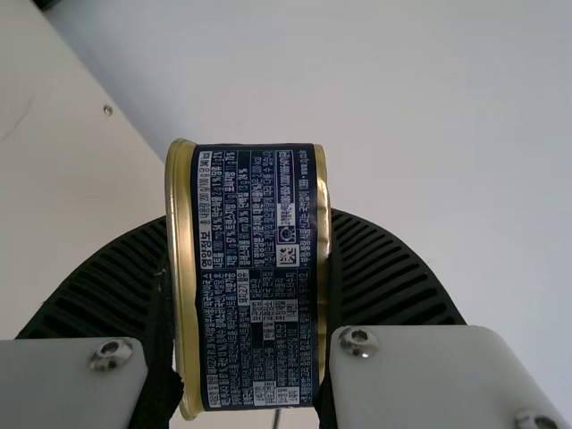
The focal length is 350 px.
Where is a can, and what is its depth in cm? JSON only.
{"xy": [248, 214], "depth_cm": 10.2}
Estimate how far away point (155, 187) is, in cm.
50.1
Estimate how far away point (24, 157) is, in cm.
35.1
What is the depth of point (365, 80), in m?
0.45
